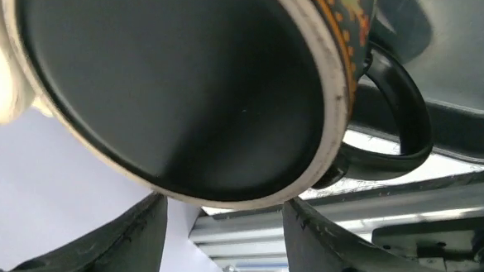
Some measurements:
Panning which way, right or left, would bring the black tray at (476,24) through the centre of the view before it exits?

right

Should the camera swing left or right to bring the black tray at (476,24) toward the centre of the view?

right

